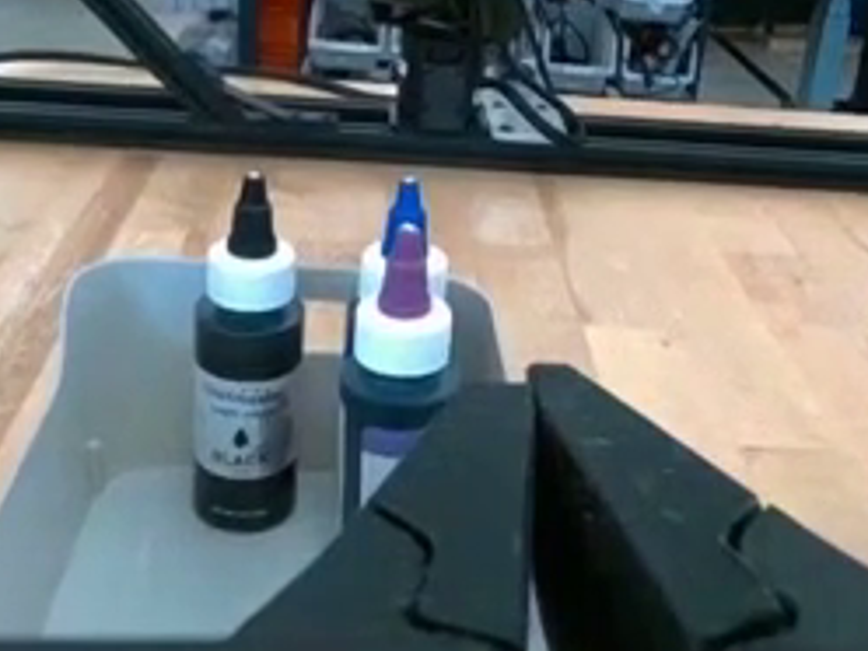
From the camera's view, which side of the black-tipped bottle located at column 250, row 309 should you push, left or right, to slide it toward the purple-capped bottle located at column 397, row 379? -> left
If the black-tipped bottle located at column 250, row 309 were pushed directly away from the purple-capped bottle located at column 397, row 379, would it move to the left or right in the image? -> left
